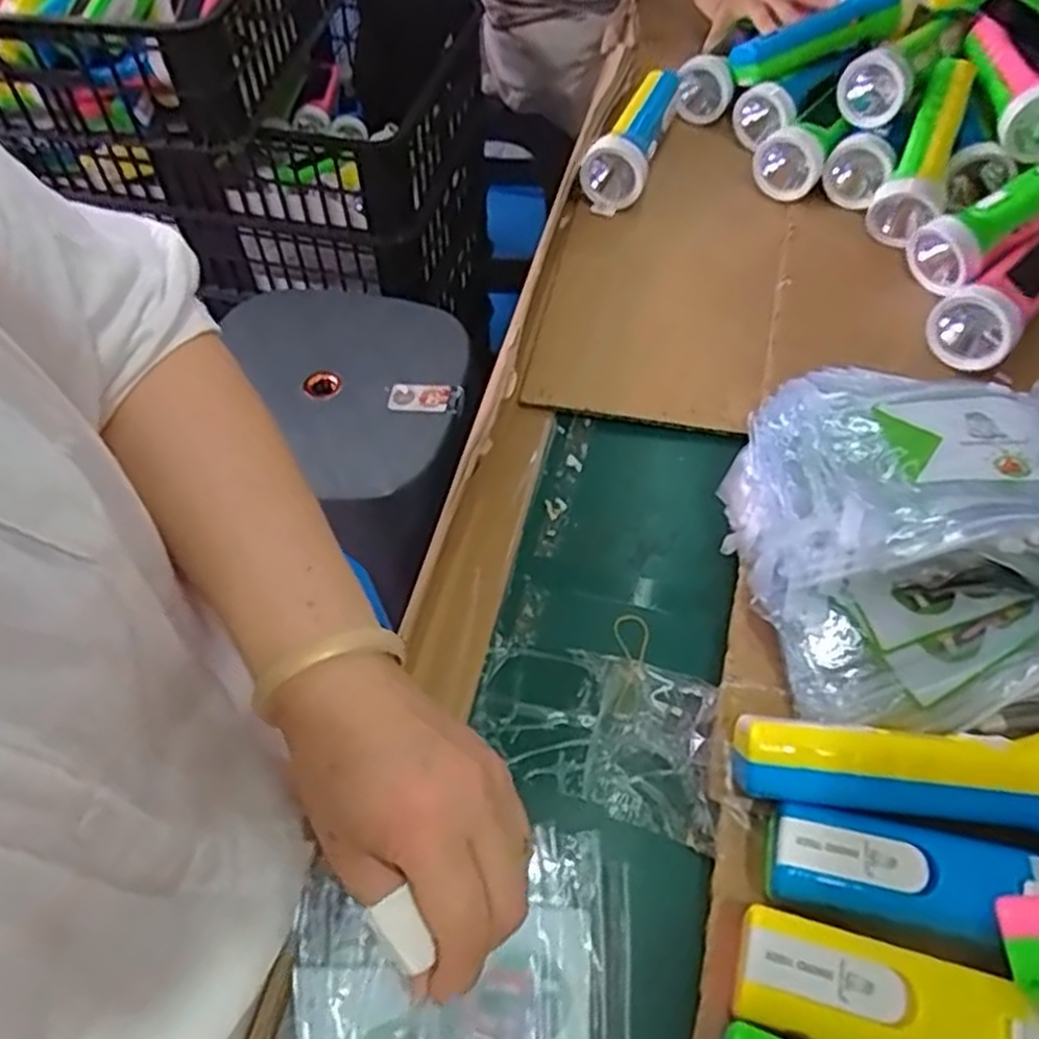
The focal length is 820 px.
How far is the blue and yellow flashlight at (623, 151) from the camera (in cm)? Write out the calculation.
Edge pixels: (655, 69), (596, 213)
True size ≈ 14.1 cm
Size in pixels = sqrt((655 - 596)^2 + (213 - 69)^2) = 156 px
Depth = focal length * true size / size in pixels = 820 * 14.1 / 156 = 74.1 cm
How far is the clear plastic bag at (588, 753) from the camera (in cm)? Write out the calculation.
Edge pixels: (472, 716), (714, 812)
True size ≈ 13.8 cm
Size in pixels = sqrt((714 - 472)^2 + (812 - 716)^2) = 260 px
Depth = focal length * true size / size in pixels = 820 * 13.8 / 260 = 43.5 cm
